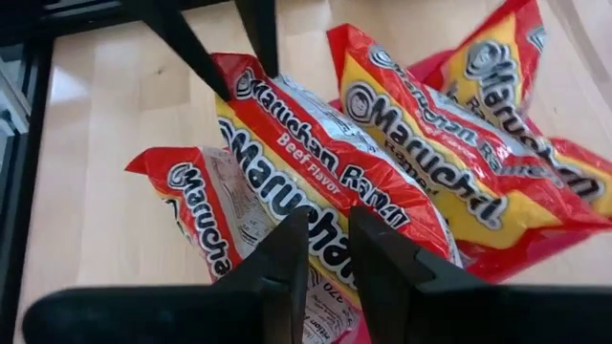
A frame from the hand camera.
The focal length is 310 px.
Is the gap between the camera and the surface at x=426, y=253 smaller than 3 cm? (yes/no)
No.

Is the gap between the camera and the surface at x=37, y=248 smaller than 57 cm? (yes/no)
Yes.

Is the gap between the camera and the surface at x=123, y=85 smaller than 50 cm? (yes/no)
Yes.

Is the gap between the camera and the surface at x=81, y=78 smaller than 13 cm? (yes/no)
No.

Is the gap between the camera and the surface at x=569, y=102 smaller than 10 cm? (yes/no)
No.

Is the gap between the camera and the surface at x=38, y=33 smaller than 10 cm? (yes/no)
No.

